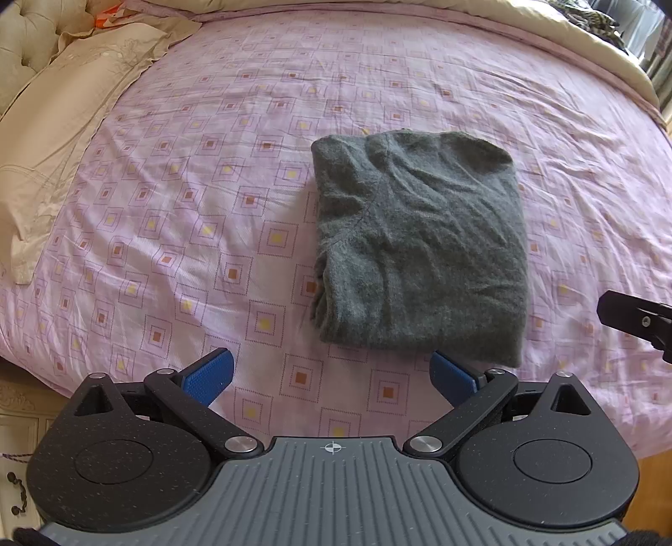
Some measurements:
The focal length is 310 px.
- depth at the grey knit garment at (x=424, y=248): 10.3 inches
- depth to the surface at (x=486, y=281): 9.7 inches
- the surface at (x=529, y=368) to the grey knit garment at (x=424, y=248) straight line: 6.7 inches
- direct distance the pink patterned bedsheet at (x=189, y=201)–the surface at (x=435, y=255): 11.1 inches
